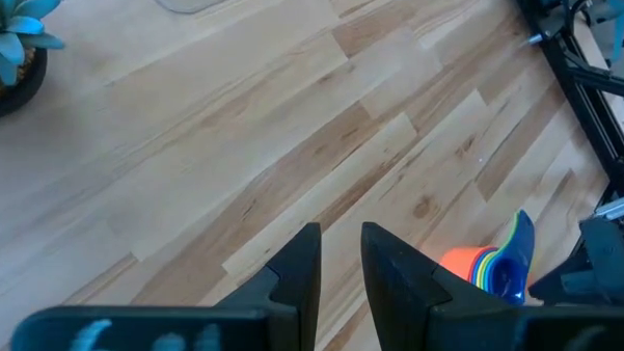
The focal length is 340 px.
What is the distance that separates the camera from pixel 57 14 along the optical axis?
27.0cm

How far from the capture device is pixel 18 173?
24.6 cm

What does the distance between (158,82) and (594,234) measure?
375 millimetres

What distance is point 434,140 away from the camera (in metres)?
0.438

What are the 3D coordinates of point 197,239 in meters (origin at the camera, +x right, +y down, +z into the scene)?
(-0.100, 0.056, 0.294)

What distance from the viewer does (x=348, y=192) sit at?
36.8 cm

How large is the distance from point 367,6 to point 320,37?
88 millimetres

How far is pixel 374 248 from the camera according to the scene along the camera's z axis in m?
0.087

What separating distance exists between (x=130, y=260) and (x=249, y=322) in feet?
0.913

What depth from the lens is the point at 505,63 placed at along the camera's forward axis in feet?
1.740

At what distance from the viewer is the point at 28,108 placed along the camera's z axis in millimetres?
254

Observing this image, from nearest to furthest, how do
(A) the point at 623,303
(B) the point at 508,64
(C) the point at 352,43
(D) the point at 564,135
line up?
(A) the point at 623,303, (C) the point at 352,43, (B) the point at 508,64, (D) the point at 564,135

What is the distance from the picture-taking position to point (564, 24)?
56.1 centimetres

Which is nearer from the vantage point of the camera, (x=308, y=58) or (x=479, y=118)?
(x=308, y=58)

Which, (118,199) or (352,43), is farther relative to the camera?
(352,43)

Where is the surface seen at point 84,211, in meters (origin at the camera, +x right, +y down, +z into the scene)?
(-0.177, 0.028, 0.260)

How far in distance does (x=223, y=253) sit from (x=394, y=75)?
0.960 feet

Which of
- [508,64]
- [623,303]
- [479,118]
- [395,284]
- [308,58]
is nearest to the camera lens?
[395,284]

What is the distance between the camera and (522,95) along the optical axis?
21.26 inches

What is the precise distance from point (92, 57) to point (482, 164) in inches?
18.59

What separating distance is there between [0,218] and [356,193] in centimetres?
30.3

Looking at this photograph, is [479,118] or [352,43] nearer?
[352,43]

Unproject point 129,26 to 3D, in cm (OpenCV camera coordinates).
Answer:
(-15.9, -13.0, 29.3)
